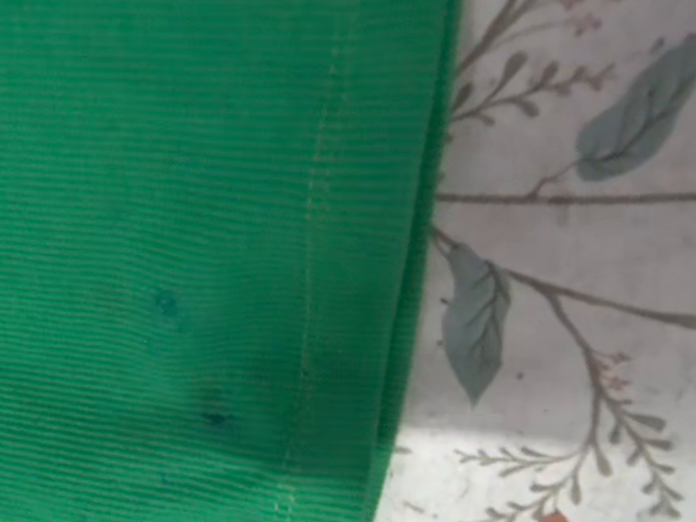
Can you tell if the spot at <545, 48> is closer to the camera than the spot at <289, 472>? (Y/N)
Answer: Y.
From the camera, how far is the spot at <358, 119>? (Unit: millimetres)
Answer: About 107 mm.
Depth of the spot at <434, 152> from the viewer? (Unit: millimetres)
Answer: About 110 mm.
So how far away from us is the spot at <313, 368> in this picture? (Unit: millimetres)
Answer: About 123 mm.
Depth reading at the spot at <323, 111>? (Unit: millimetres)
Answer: About 107 mm.
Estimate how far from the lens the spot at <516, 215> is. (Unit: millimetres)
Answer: About 114 mm.
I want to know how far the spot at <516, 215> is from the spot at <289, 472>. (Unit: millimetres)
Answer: About 66 mm.
